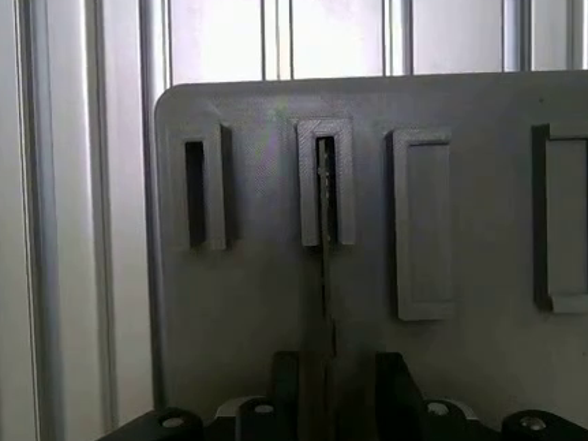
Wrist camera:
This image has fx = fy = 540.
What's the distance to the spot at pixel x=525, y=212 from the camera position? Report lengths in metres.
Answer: About 0.171 metres.
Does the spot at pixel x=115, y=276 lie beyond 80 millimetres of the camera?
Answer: Yes
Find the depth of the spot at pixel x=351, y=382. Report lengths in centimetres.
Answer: The spot at pixel x=351, y=382 sits about 17.5 centimetres away.
